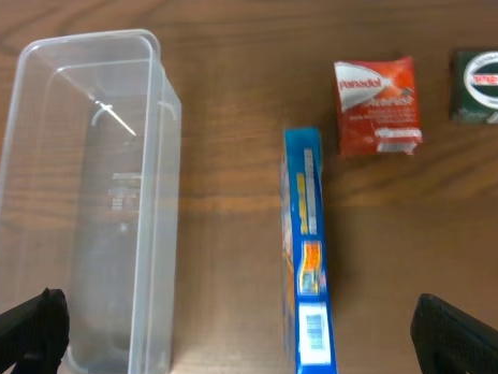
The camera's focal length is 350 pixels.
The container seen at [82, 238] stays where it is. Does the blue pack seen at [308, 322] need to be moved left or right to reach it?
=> Left.
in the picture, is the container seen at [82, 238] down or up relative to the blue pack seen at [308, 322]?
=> Up.
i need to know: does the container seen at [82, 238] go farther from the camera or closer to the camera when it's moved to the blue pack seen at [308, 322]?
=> Closer.
